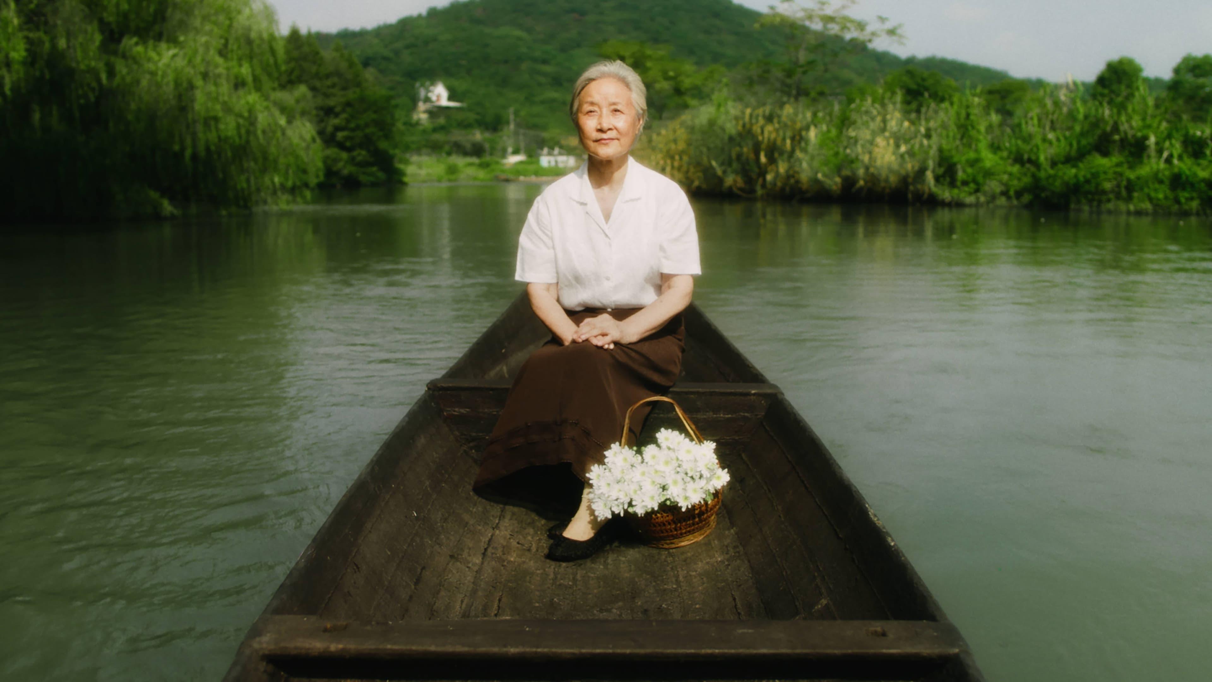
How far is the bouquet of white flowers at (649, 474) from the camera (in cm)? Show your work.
Endpoints: (588, 495), (716, 456)
Real span: about 37.7 cm
Span in the image = sqrt((716 - 588)^2 + (495 - 456)^2) = 134 px
Focal length: about 960 px
Distance = focal length * real span / span in the image = 960 * 37.7 / 134 = 270.1 cm
